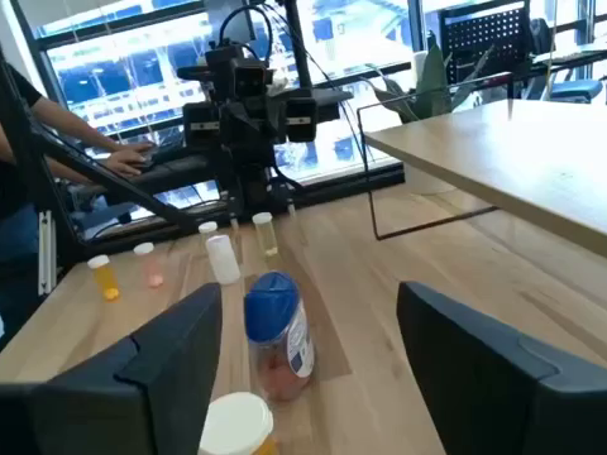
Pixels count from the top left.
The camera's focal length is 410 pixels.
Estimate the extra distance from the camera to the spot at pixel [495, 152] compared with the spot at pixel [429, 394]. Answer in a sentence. The camera's distance to the spot at pixel [495, 152] is greater than its distance to the spot at pixel [429, 394] by 25.0 cm.
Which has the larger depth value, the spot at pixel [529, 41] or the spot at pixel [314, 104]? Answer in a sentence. When the spot at pixel [529, 41] and the spot at pixel [314, 104] are compared by camera distance, the farther is the spot at pixel [529, 41].
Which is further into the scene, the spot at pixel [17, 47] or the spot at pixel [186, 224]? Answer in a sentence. Of the pair the spot at pixel [17, 47] and the spot at pixel [186, 224], the one farther out is the spot at pixel [17, 47].
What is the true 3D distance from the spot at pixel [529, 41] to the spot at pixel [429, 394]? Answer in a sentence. The distance of the spot at pixel [529, 41] from the spot at pixel [429, 394] is about 293.2 cm.
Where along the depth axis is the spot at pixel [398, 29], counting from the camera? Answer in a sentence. The distance between the lens and the spot at pixel [398, 29] is 374.0 cm.
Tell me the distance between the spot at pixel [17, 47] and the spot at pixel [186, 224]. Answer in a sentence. As the crow flies, the spot at pixel [17, 47] to the spot at pixel [186, 224] is 355.8 cm.
